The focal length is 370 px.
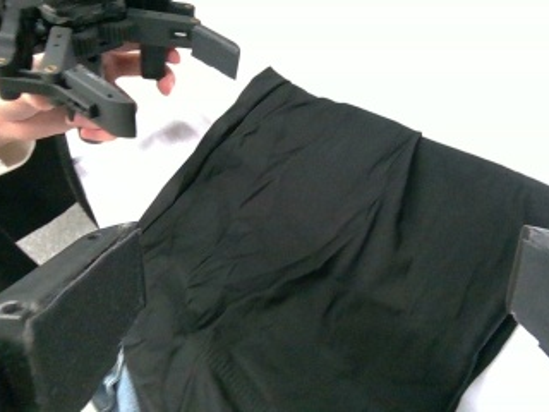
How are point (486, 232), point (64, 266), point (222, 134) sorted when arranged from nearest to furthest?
point (64, 266)
point (486, 232)
point (222, 134)

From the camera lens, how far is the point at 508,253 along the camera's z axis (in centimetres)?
15.3

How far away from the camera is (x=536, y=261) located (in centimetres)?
7.9

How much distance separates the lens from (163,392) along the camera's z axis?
0.195 m

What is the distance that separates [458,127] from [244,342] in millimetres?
164

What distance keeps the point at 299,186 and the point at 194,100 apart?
0.174 m

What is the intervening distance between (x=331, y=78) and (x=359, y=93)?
0.107 ft

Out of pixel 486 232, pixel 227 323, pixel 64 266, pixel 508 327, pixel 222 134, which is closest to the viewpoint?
pixel 64 266

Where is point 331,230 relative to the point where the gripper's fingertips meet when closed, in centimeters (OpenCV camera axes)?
(1.8, 0.7, 8.9)

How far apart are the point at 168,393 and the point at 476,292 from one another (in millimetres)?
156

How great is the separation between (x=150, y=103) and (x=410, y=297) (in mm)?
329

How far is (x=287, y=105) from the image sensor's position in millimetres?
272

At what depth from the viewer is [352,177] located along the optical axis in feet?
0.701

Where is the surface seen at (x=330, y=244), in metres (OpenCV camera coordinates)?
(0.030, 0.020, 0.196)

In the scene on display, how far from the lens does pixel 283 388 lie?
16.6cm

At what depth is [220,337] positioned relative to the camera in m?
0.196

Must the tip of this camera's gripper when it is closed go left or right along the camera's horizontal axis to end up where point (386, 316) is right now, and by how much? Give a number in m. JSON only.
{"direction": "right", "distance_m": 0.037}

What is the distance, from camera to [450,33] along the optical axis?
0.816 feet

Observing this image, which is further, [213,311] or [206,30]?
[206,30]

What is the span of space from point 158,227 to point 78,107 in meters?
0.094

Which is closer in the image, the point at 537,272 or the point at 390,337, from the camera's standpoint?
the point at 537,272

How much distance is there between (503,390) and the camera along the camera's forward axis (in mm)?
131

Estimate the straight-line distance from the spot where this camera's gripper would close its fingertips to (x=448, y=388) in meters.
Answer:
0.086

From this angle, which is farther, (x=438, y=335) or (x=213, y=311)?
(x=213, y=311)

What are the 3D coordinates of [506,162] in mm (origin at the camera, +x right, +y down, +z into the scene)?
(116, -22, 181)

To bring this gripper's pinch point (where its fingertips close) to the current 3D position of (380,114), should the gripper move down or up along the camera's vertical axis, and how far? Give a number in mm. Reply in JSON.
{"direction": "up", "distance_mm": 66}

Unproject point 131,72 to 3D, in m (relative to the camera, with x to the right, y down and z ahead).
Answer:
(-0.115, -0.107, 0.303)
